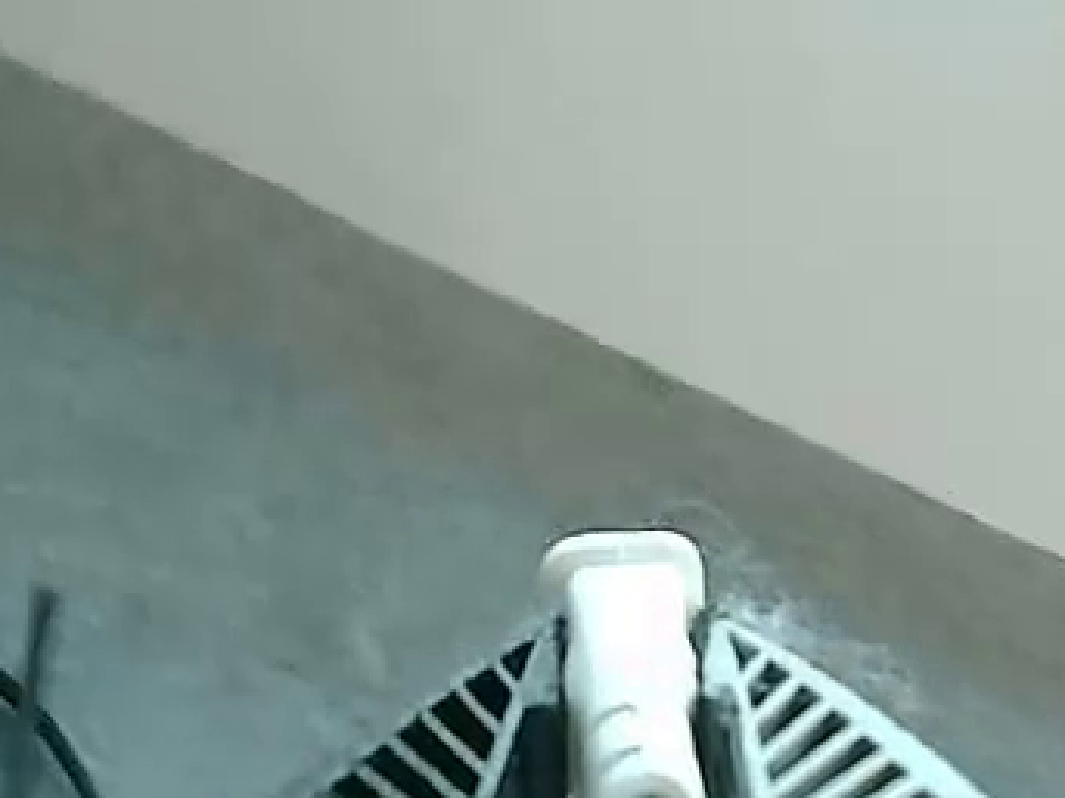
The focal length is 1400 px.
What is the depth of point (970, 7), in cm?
43.7
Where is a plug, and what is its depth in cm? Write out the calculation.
Position in the image: (622, 607)
Endpoints: (564, 691), (698, 690)
Size in the image = sqrt((698 - 564)**2 + (691 - 690)**2) = 134 px
Real size ~ 1.2 cm
Distance from the camera = focal length * real size / size in the image = 1400 * 1.2 / 134 = 12.5 cm
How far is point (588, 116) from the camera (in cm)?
47.7
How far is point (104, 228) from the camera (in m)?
0.437
